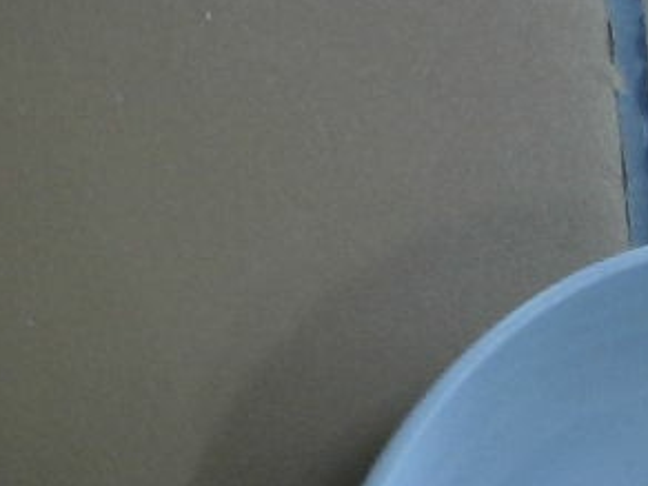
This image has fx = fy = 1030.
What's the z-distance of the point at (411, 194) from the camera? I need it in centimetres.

21.8cm

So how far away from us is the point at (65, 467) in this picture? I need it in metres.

0.177m

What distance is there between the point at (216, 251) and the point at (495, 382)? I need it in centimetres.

5.7cm

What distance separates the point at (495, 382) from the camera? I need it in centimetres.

19.3cm

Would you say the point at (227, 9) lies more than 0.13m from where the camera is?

Yes

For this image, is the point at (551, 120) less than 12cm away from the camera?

No

